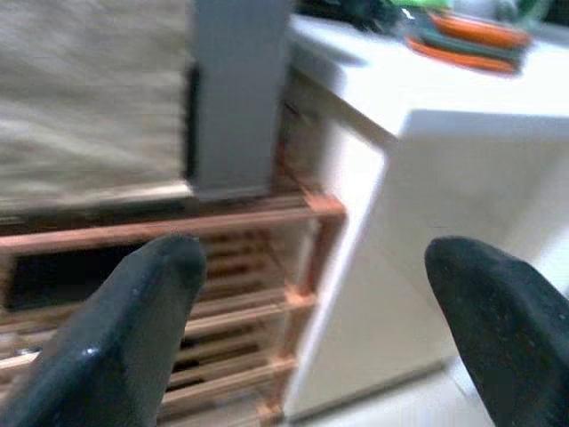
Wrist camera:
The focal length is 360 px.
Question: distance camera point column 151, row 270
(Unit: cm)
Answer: 7.3 cm

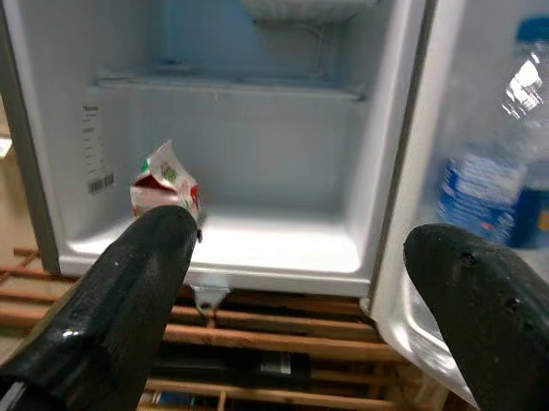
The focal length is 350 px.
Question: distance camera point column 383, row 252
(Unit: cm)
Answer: 35.3 cm

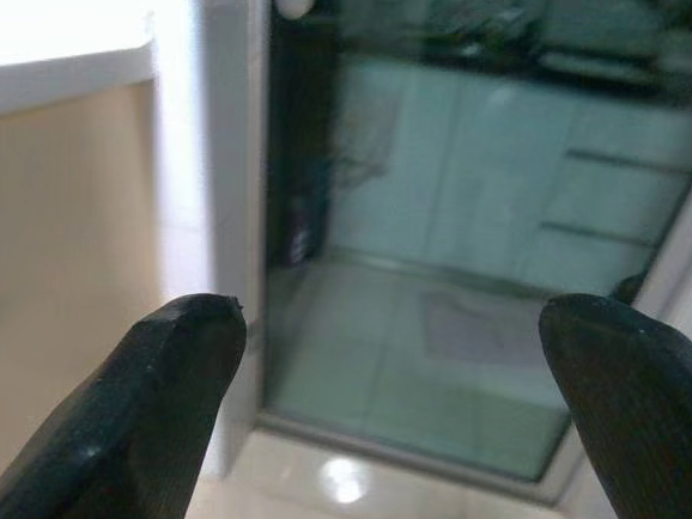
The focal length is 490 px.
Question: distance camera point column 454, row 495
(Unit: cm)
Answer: 91.5 cm

